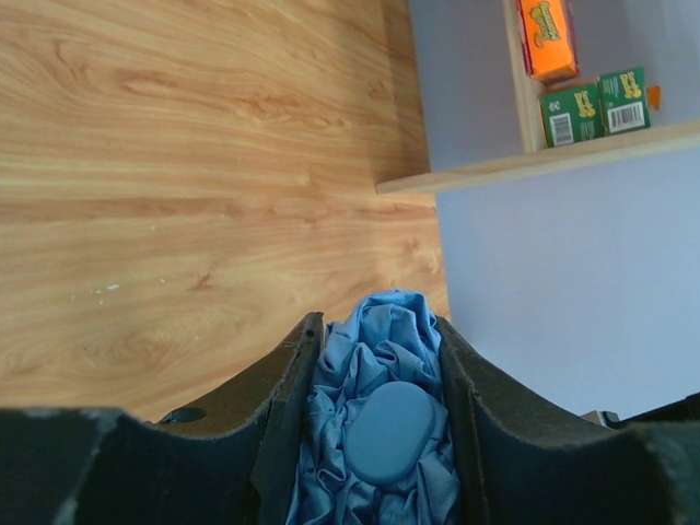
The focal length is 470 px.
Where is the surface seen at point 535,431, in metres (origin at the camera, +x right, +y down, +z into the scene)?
(0.026, 0.024, 0.064)

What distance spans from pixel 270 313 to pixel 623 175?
0.573 m

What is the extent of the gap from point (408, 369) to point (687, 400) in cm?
11.9

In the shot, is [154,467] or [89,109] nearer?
[154,467]

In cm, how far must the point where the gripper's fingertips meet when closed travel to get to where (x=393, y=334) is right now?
3.1

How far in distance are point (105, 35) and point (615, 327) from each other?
755mm

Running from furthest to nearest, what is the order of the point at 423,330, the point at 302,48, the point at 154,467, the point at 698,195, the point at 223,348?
the point at 698,195 > the point at 302,48 > the point at 223,348 > the point at 423,330 > the point at 154,467

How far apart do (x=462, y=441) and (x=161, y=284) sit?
0.322m

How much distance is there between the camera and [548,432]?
0.207 feet

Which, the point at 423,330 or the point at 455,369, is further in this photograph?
the point at 423,330

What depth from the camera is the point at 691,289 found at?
0.660 metres

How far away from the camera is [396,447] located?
0.317 feet

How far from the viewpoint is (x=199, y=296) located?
39.2 cm

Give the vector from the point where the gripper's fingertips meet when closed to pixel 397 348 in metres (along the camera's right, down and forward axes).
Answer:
(0.003, 0.002, -0.036)

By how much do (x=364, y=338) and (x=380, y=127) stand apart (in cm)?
59.4

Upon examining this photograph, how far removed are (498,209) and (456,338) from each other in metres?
0.727

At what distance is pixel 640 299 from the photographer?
699 millimetres

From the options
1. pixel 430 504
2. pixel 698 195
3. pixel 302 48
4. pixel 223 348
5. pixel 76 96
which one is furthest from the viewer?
pixel 698 195

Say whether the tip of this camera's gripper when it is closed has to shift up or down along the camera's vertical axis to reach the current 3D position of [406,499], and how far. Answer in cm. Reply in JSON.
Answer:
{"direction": "down", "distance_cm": 2.9}

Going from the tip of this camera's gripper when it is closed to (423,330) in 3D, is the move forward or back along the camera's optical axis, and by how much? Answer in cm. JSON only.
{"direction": "back", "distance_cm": 2.9}

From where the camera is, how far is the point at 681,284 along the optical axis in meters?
0.666

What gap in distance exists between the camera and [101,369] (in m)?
0.322

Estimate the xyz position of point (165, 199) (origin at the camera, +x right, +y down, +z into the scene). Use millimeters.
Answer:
(-141, -48, 374)

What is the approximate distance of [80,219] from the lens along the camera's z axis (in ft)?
1.049

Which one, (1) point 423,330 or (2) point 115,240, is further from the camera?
(2) point 115,240

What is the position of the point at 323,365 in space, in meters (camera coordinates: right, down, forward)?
(-0.006, 0.025, 0.114)

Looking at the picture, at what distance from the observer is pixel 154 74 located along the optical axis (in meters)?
0.376
